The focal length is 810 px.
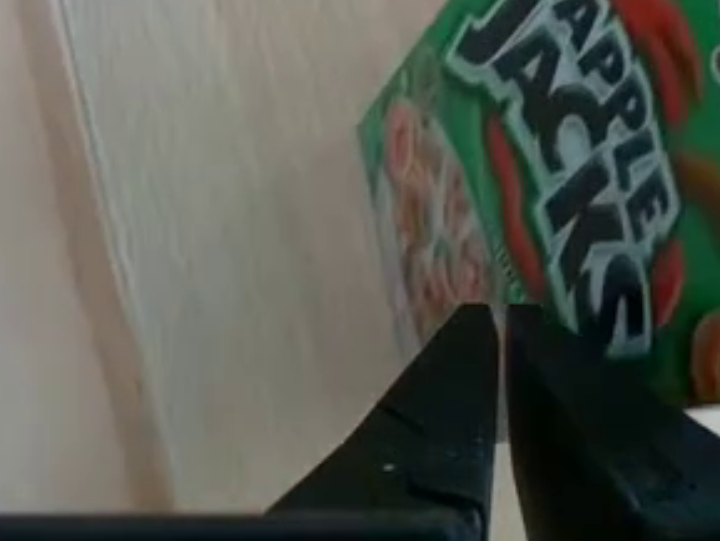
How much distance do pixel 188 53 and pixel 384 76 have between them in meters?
0.043

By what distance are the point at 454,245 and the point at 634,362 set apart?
47 millimetres

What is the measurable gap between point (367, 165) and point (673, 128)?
95 mm

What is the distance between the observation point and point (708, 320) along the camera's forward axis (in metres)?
0.084

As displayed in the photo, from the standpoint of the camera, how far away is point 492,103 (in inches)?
4.78

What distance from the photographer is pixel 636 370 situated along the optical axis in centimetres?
9.6

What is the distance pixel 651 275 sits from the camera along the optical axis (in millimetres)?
92

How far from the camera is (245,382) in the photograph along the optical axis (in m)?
0.156

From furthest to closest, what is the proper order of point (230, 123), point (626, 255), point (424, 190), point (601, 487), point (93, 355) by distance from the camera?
point (93, 355) → point (230, 123) → point (424, 190) → point (626, 255) → point (601, 487)

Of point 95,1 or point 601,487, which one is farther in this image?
point 95,1

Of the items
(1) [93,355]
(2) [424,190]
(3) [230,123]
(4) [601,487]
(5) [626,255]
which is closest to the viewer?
(4) [601,487]

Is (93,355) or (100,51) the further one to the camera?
(93,355)

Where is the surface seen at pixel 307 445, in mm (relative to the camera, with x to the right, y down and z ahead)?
(-9, 32, 157)

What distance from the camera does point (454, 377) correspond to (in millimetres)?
82

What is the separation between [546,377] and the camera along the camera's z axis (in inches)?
3.21

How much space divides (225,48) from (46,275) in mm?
151

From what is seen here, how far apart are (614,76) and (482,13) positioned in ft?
0.110

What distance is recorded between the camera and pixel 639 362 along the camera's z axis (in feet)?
0.315

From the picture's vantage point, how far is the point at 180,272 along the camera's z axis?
0.158 meters

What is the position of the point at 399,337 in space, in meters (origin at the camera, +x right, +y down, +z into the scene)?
(0.009, 0.013, 0.167)

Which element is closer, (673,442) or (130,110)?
(673,442)

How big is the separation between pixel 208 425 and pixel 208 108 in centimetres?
6.3

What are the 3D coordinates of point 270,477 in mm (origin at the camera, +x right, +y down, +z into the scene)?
(-16, 37, 153)
